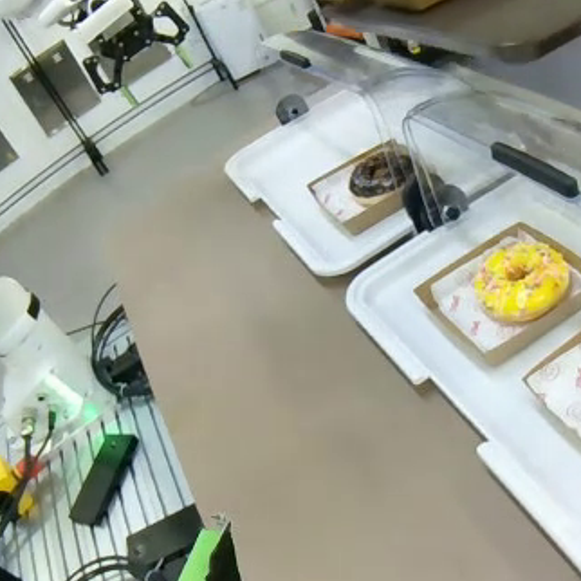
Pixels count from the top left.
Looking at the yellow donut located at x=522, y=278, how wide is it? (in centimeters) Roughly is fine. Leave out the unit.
9
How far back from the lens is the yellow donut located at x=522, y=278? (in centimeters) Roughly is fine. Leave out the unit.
62
